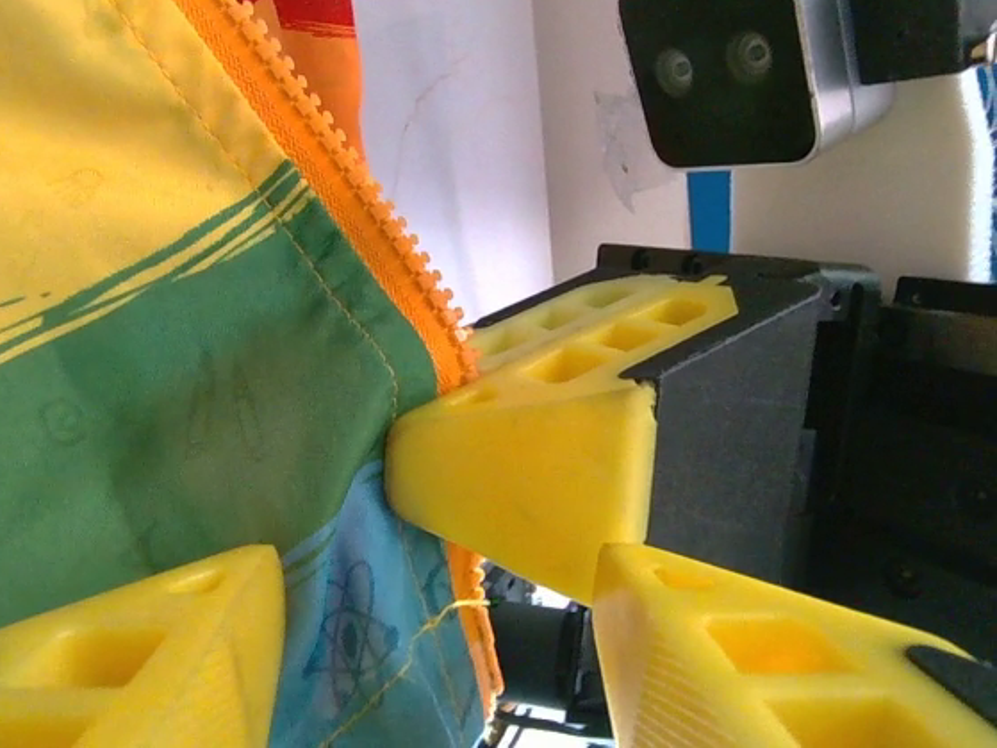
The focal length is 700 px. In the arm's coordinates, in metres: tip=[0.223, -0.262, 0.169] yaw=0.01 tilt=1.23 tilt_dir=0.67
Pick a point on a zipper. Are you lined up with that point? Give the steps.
Zipper: pixel (439, 318)
Where the gripper would land if lowered straight down: left of the image
Gap right in the image ≈ 0.014 m
Gap up in the image ≈ 0.038 m
Image right, in the arm's axes = (cos(yaw), sin(yaw)) = (cos(0.01), sin(0.01)) = (1.000, 0.010)
Image up, in the arm's axes = (-sin(yaw), cos(yaw)) = (-0.010, 1.000)
Move = gap right × image right + gap up × image up = 0.014 × (1.000, 0.010) + 0.038 × (-0.010, 1.000) = (0.014, 0.038) m
Goal = tip + move = (0.223, -0.262) + (0.014, 0.038) = (0.237, -0.224) m
Length of the move = √(0.014² + 0.038²) = 0.040 m
Lined up (within 0.02 m)? 0.040 ≥ 0.02, so no
